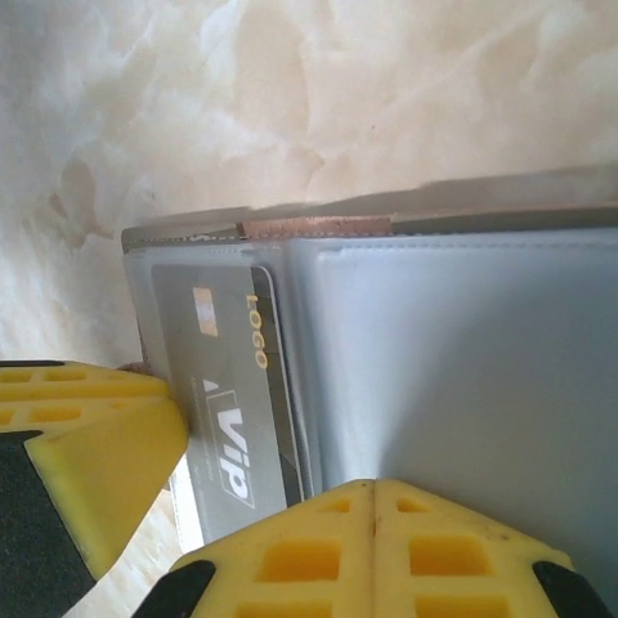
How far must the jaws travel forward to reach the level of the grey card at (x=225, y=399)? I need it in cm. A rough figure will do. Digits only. 3
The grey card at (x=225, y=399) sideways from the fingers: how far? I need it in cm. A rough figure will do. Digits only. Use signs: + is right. -4
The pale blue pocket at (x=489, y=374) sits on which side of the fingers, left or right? right
